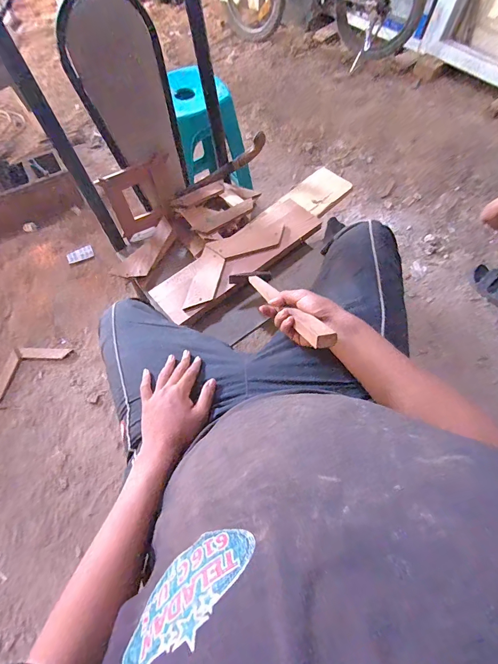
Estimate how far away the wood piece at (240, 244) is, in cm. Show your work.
Edge pixels: (207, 247), (283, 227)
True size ≈ 18.2 cm
Apparent size = √((283 - 207)² + (247 - 227)²) = 79 px
Focal length ≈ 340 px
Depth = focal length · true size / apparent size = 340 · 18.2 / 79 = 78.3 cm
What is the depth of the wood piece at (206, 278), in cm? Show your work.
Edge pixels: (207, 247), (185, 310)
True size ≈ 14.5 cm
Apparent size = √((207 - 185)² + (310 - 247)²) = 67 px
Depth = focal length · true size / apparent size = 340 · 14.5 / 67 = 73.6 cm
